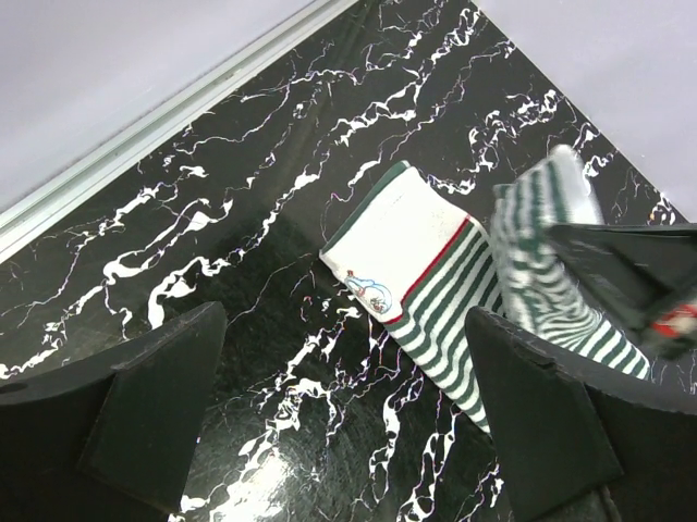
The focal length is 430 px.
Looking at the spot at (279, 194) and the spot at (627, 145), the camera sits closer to the spot at (279, 194).
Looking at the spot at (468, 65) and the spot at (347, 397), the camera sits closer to the spot at (347, 397).
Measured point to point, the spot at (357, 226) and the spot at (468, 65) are 304 mm apart.
